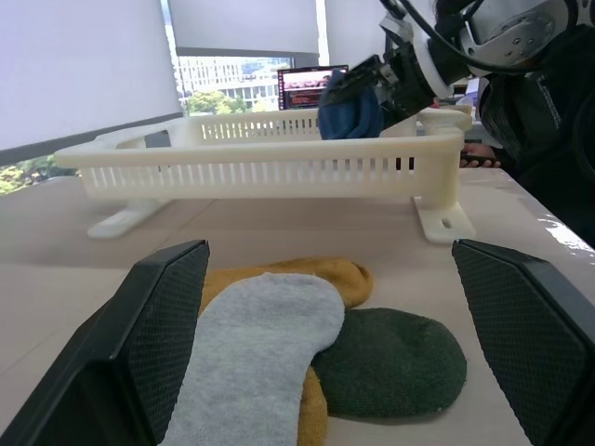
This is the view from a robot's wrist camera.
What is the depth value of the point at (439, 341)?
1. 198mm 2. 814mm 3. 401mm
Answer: 1.
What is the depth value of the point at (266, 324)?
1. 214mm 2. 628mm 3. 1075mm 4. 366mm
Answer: 1.
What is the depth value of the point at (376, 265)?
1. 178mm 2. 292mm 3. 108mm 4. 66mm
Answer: 2.
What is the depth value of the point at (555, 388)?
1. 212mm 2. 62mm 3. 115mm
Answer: 2.
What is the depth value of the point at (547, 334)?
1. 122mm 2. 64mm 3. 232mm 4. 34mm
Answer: 2.
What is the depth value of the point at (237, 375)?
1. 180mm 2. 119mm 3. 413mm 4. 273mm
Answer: 1.
